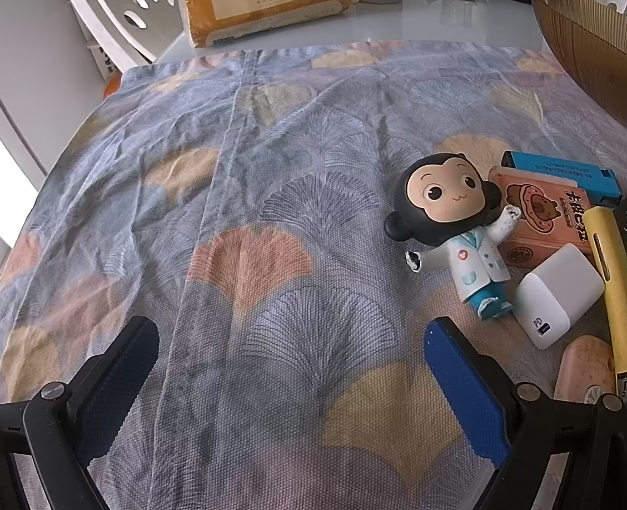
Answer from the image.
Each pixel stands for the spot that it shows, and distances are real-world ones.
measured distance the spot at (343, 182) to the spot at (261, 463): 0.13 meters.
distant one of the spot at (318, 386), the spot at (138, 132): The spot at (138, 132).
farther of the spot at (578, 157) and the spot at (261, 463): The spot at (578, 157).
